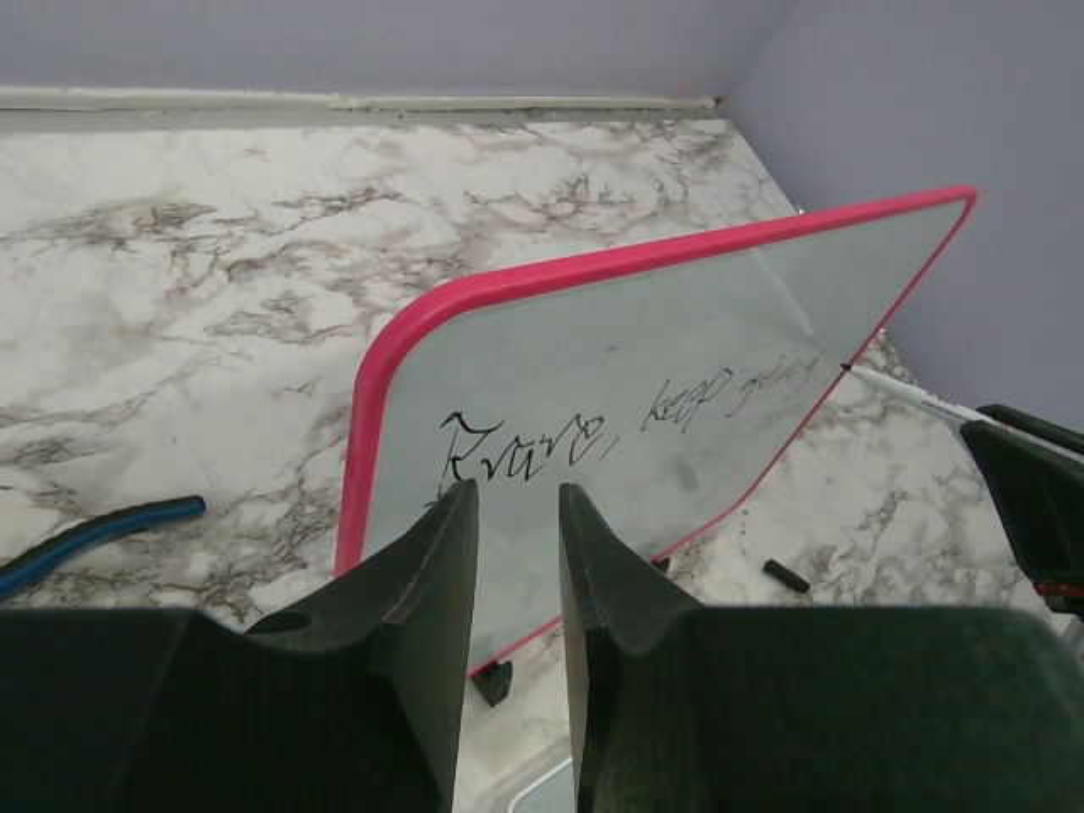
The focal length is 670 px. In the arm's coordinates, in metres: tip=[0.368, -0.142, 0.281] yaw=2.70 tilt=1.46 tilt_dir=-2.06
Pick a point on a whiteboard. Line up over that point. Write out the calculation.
Whiteboard: pixel (649, 373)
Spot straight below the gripper: (319, 695)
Offset right in the picture ≈ 0.062 m
Offset up in the picture ≈ 0.076 m
Picture right, in the arm's axes = (cos(yaw), sin(yaw)) = (cos(2.70), sin(2.70)) = (-0.904, 0.427)
Picture up, in the arm's axes = (-sin(yaw), cos(yaw)) = (-0.427, -0.904)
Move = offset right · picture right + offset up · picture up = 0.062 · (-0.904, 0.427) + 0.076 · (-0.427, -0.904) = (-0.088, -0.042) m
Target = tip + move = (0.368, -0.142) + (-0.088, -0.042) = (0.280, -0.184) m
Distance to move = √((-0.088)² + (-0.042)²) = 0.098 m
Lined up before moving (within 0.02 m)? 0.098 ≥ 0.02, so no
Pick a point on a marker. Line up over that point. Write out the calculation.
Marker: pixel (908, 393)
Spot straight below the gripper: (319, 695)
Offset right in the picture ≈ 0.241 m
Offset up in the picture ≈ 0.133 m
Picture right, in the arm's axes = (cos(yaw), sin(yaw)) = (cos(2.70), sin(2.70)) = (-0.904, 0.427)
Picture up, in the arm's axes = (-sin(yaw), cos(yaw)) = (-0.427, -0.904)
Move = offset right · picture right + offset up · picture up = 0.241 · (-0.904, 0.427) + 0.133 · (-0.427, -0.904) = (-0.275, -0.017) m
Target = tip + move = (0.368, -0.142) + (-0.275, -0.017) = (0.093, -0.159) m
Distance to move = √((-0.275)² + (-0.017)²) = 0.276 m
Lined up before moving (within 0.02 m)? 0.276 ≥ 0.02, so no
